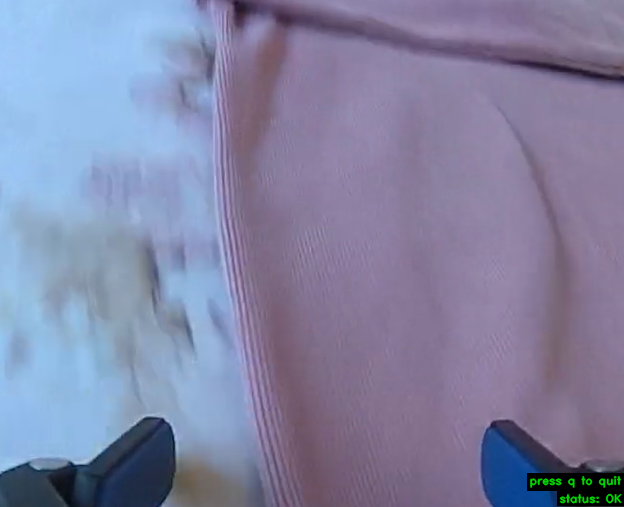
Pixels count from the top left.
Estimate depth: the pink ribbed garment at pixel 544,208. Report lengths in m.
0.251 m from the camera.
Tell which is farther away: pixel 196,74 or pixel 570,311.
Farther: pixel 196,74
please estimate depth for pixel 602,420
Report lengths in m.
Pixel 602,420 sits about 0.191 m away.
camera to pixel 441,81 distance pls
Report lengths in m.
Estimated at 0.294 m.
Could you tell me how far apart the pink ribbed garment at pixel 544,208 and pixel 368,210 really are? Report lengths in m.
Approximately 0.069 m.
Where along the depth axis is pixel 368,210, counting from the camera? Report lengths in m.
It's 0.230 m away.
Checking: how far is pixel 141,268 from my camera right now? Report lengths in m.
Close to 0.193 m.
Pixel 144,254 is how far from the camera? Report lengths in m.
Somewhere near 0.196 m.
